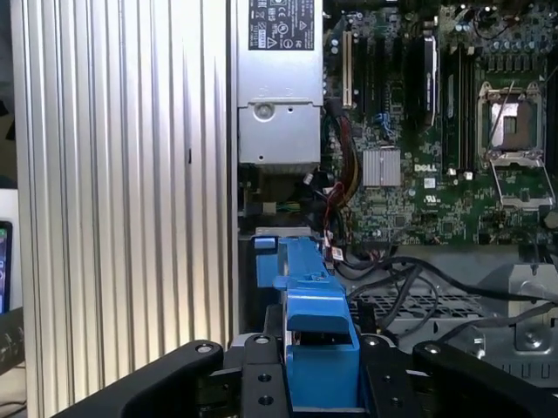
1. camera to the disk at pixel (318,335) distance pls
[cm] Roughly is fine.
The camera sees the disk at pixel (318,335) at a depth of 11 centimetres.
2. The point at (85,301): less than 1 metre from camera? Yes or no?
yes
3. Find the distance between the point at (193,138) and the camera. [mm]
The depth of the point at (193,138) is 430 millimetres.
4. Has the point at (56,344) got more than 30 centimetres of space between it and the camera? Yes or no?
yes
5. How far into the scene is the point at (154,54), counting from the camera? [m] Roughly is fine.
The point at (154,54) has a depth from the camera of 0.43 metres.
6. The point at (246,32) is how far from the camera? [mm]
Along the camera's viewing axis, the point at (246,32) is 259 millimetres out.
